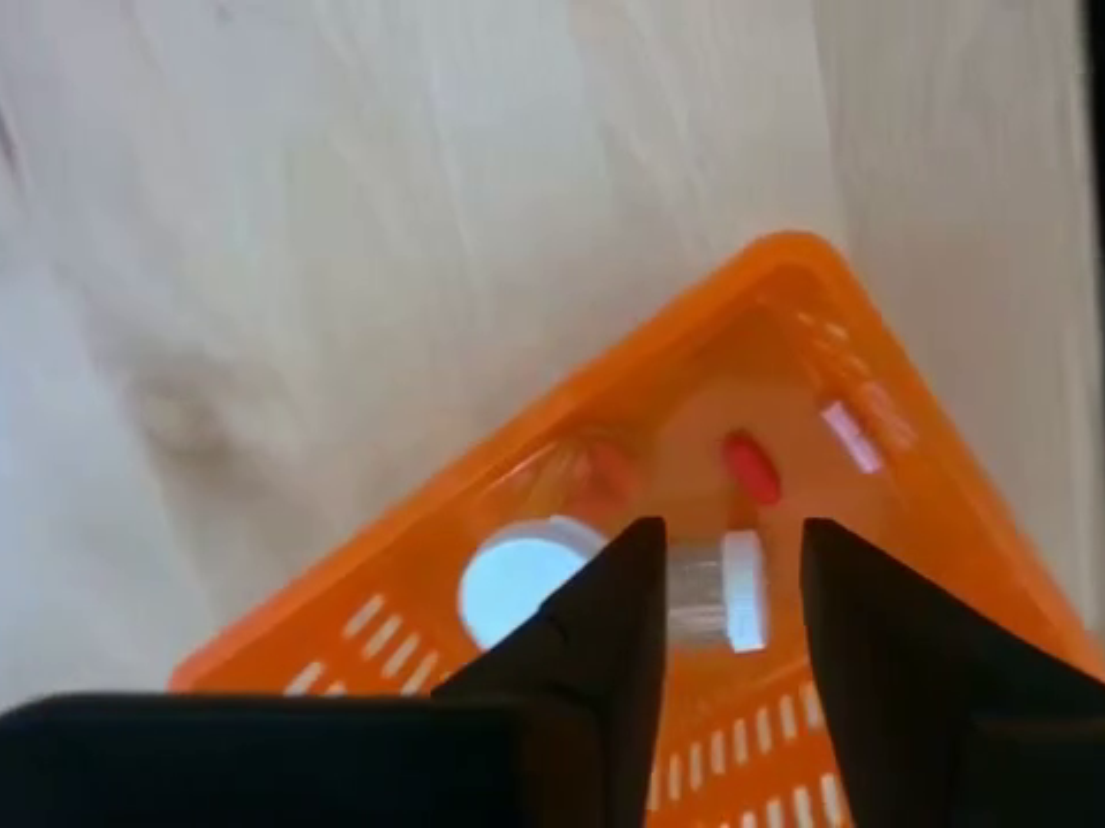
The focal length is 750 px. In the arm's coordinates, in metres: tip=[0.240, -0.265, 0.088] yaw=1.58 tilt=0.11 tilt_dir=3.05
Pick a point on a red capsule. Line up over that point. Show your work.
Red capsule: pixel (749, 470)
Spot straight below the gripper: (699, 436)
Gap right in the picture ~ 0.012 m
Gap up in the picture ~ -0.007 m
Picture right, in the arm's axes = (cos(yaw), sin(yaw)) = (cos(1.58), sin(1.58)) = (-0.009, 1.000)
Picture up, in the arm's axes = (-sin(yaw), cos(yaw)) = (-1.000, -0.009)
Move = gap right * picture right + gap up * picture up = 0.012 * (-0.009, 1.000) + (-0.007) * (-1.000, -0.009) = (0.007, 0.012) m
Target = tip + move = (0.240, -0.265) + (0.007, 0.012) = (0.247, -0.253) m
Length of the move = sqrt(0.007**2 + 0.012**2) = 0.014 m
Already lined up (within 0.02 m)? 0.014 < 0.02, so yes
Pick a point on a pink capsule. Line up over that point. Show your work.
Pink capsule: pixel (852, 431)
Spot straight below the gripper: (699, 436)
Gap right in the picture ~ 0.035 m
Gap up in the picture ~ 0.002 m
Picture right, in the arm's axes = (cos(yaw), sin(yaw)) = (cos(1.58), sin(1.58)) = (-0.009, 1.000)
Picture up, in the arm's axes = (-sin(yaw), cos(yaw)) = (-1.000, -0.009)
Move = gap right * picture right + gap up * picture up = 0.035 * (-0.009, 1.000) + 0.002 * (-1.000, -0.009) = (-0.002, 0.035) m
Target = tip + move = (0.240, -0.265) + (-0.002, 0.035) = (0.238, -0.230) m
Length of the move = sqrt((-0.002)**2 + 0.035**2) = 0.035 m
Already lined up (within 0.02 m)? 0.035 >= 0.02, so no
